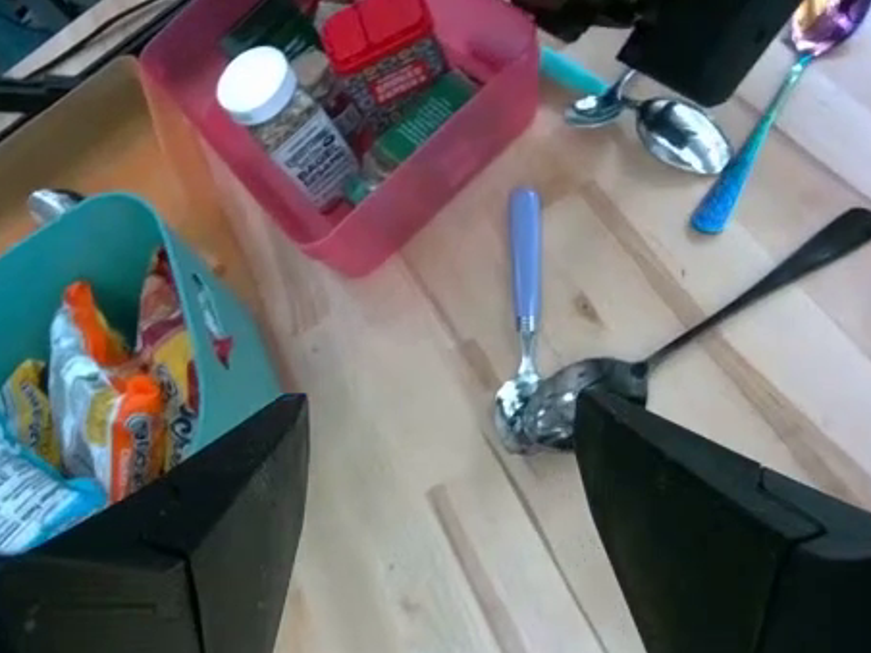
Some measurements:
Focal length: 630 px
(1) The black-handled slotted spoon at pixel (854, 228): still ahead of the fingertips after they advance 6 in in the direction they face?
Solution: Yes.
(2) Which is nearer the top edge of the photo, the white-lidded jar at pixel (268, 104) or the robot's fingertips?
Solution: The white-lidded jar at pixel (268, 104) is nearer the top of the photo than the robot's fingertips.
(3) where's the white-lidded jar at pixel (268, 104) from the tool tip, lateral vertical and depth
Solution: To get to the white-lidded jar at pixel (268, 104): 3.1 in left, 1.8 in up and 10.4 in forward.
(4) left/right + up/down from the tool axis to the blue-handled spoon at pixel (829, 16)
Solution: Shift it 9.0 in right and 3.7 in up.
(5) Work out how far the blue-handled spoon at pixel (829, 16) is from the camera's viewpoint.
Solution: About 13.6 in.
